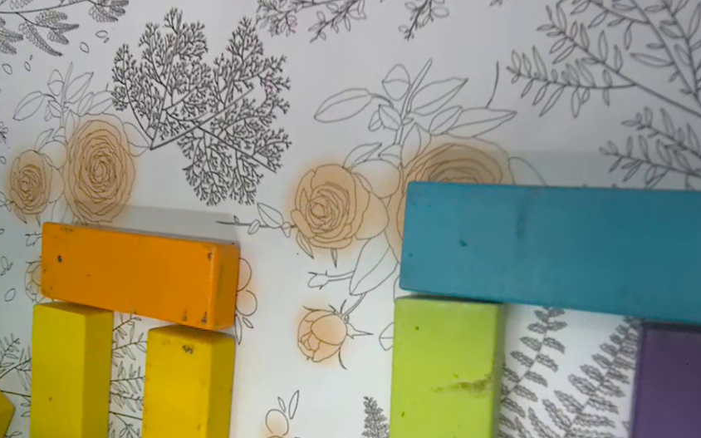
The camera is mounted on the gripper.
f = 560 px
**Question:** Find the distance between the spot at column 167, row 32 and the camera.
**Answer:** Approximately 218 mm.

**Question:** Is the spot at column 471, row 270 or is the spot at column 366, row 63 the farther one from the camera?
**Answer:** The spot at column 366, row 63.

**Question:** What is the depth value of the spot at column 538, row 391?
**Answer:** Approximately 158 mm.

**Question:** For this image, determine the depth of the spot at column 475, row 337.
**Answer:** Approximately 151 mm.

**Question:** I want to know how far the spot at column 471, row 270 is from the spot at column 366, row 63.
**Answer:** Approximately 72 mm.

